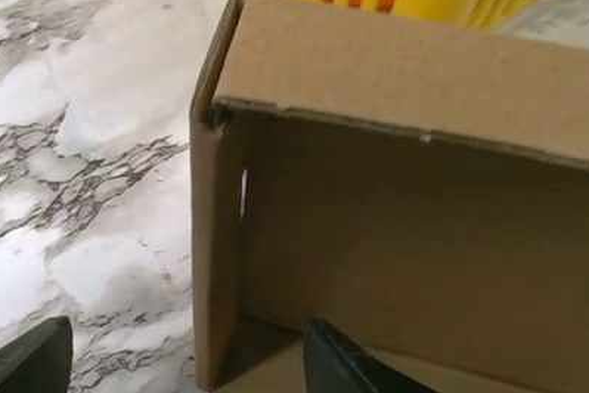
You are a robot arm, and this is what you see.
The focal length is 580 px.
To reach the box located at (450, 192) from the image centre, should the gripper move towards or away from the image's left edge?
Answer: Away from.
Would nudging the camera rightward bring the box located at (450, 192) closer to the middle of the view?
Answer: Yes.
